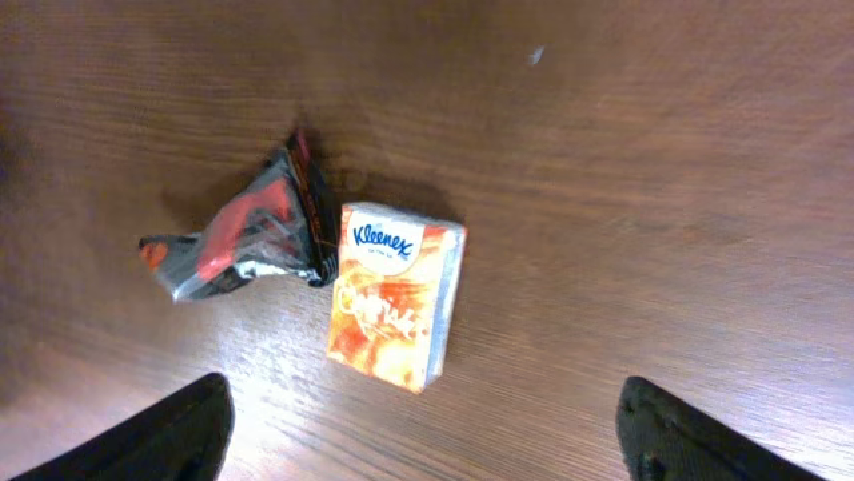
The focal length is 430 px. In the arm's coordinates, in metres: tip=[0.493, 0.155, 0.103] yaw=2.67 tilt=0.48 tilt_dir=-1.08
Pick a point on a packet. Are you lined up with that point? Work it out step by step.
Packet: pixel (402, 247)
Spot straight below the gripper: (521, 281)
Error right in the picture ≈ -0.042 m
Error up in the picture ≈ 0.018 m
Picture right, in the arm's axes = (cos(yaw), sin(yaw)) = (cos(2.67), sin(2.67)) = (-0.891, 0.454)
Picture up, in the arm's axes = (-sin(yaw), cos(yaw)) = (-0.454, -0.891)
Move = error right · picture right + error up · picture up = -0.042 · (-0.891, 0.454) + 0.018 · (-0.454, -0.891) = (0.029, -0.035) m
Goal = tip + move = (0.493, 0.155) + (0.029, -0.035) = (0.522, 0.120) m
Distance to move = √(0.029² + (-0.035)²) = 0.045 m
Lined up (within 0.02 m)? 0.045 ≥ 0.02, so no
